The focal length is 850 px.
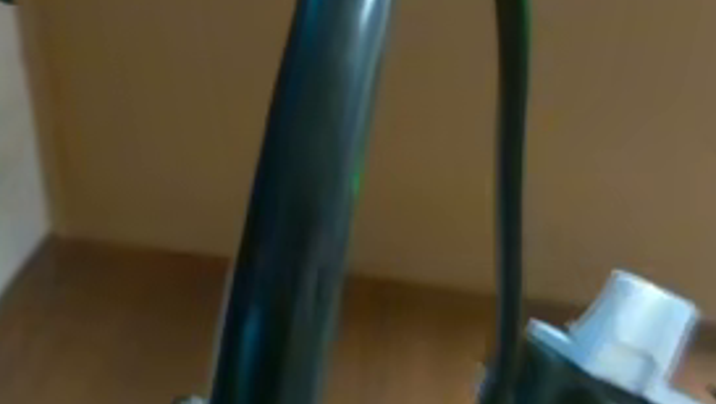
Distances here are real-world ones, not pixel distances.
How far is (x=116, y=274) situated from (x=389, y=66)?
0.39 metres

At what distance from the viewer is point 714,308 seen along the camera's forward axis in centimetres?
91.5

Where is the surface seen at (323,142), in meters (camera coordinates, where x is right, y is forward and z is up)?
(-0.003, 0.062, 0.004)

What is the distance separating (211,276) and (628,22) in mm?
499

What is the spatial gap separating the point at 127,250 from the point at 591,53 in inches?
21.54

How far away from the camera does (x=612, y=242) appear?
2.934ft

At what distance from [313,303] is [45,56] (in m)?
0.90

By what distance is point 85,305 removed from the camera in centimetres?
89.2

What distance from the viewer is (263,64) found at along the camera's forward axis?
84.8cm

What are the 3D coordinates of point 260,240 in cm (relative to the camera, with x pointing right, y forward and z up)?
(-0.7, 6.1, -0.3)

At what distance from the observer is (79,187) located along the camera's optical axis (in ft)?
3.16

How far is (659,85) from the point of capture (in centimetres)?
80.0

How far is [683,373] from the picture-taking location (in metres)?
0.87

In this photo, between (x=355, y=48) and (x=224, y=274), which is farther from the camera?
(x=224, y=274)

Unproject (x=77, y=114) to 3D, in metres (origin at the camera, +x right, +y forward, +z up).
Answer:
(-0.312, 0.911, 0.097)

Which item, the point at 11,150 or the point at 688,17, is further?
the point at 11,150

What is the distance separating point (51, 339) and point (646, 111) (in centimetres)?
61.5

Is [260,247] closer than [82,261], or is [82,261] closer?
[260,247]

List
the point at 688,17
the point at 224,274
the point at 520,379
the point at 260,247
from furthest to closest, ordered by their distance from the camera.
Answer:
the point at 224,274, the point at 688,17, the point at 520,379, the point at 260,247

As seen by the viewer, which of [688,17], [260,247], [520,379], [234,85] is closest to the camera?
[260,247]

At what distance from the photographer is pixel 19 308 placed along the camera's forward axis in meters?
0.88

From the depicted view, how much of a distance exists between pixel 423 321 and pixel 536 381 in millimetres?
667

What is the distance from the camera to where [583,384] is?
24.4 cm
